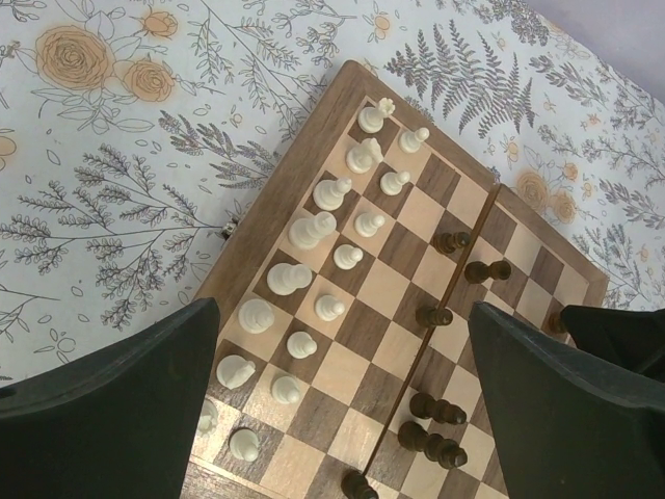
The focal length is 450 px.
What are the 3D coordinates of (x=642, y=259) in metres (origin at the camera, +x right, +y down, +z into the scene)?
(0.319, 0.010, 0.442)

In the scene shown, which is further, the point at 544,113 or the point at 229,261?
the point at 544,113

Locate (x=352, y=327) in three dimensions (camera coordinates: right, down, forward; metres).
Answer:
(0.013, 0.050, 0.285)

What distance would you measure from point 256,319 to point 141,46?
18.6 centimetres

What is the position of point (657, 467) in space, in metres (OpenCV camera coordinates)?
(0.044, 0.030, 0.058)

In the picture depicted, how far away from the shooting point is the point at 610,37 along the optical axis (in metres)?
0.435

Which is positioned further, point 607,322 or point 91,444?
point 607,322

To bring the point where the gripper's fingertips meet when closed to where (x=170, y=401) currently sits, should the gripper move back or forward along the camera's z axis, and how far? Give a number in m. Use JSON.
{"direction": "back", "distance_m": 0.039}

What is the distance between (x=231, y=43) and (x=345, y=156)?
109 millimetres

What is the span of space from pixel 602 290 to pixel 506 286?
0.111 m

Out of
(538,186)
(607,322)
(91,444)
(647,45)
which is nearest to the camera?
(91,444)

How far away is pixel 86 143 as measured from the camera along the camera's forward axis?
265 mm

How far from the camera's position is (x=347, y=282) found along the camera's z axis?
28.8 cm

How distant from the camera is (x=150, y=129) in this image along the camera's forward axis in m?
0.279

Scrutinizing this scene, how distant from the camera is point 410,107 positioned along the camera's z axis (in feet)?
1.061

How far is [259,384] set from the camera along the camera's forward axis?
0.259 metres

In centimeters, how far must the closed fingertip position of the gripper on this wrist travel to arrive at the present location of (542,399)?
7.0

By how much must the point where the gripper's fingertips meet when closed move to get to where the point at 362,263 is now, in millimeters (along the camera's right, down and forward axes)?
(15, -11, 144)

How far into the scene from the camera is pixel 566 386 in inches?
3.23

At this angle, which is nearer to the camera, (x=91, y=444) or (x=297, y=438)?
(x=91, y=444)

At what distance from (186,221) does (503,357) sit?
0.217 metres

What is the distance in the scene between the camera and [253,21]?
1.025ft

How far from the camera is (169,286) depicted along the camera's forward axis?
0.892 feet

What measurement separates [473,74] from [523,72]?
61mm

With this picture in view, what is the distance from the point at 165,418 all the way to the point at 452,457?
7.43 inches

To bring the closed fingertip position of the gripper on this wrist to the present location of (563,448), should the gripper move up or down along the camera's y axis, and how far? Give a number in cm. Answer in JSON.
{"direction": "down", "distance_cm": 1.8}

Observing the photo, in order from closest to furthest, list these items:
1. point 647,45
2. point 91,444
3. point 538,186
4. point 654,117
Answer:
point 91,444 < point 538,186 < point 647,45 < point 654,117
